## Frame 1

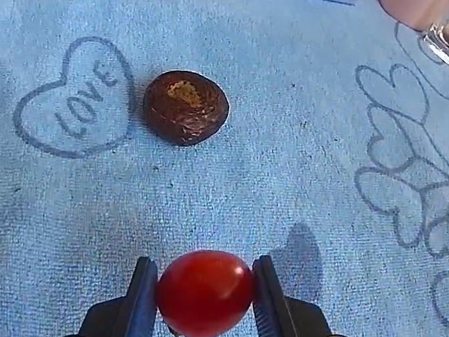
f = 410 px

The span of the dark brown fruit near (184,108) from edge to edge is 3.8 centimetres.
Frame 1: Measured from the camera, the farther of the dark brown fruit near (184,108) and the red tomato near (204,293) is the dark brown fruit.
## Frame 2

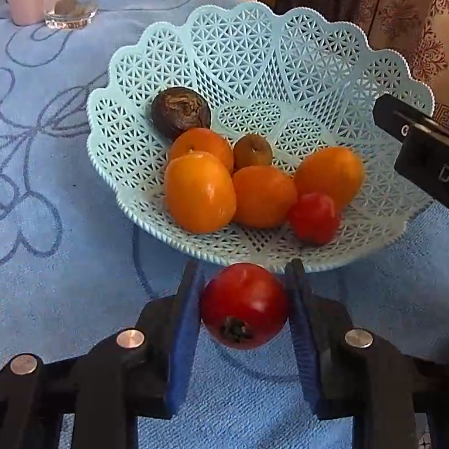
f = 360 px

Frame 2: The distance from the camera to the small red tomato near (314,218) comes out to 17.5 centimetres.
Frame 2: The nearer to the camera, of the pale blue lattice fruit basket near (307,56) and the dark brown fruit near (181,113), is the dark brown fruit.
